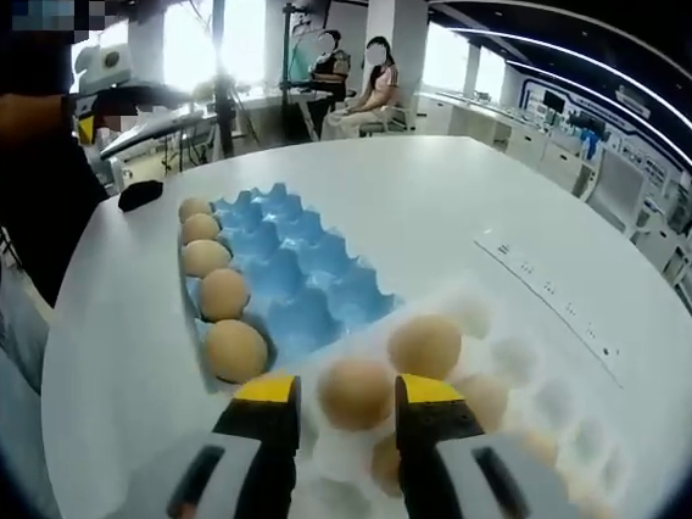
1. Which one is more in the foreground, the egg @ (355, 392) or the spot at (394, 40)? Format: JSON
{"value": "egg @ (355, 392)"}
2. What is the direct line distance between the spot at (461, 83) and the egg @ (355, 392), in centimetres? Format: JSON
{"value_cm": 640.3}
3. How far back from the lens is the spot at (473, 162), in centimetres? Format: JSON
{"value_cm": 56.3}
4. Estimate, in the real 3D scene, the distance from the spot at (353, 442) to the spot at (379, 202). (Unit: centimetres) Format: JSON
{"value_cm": 30.7}
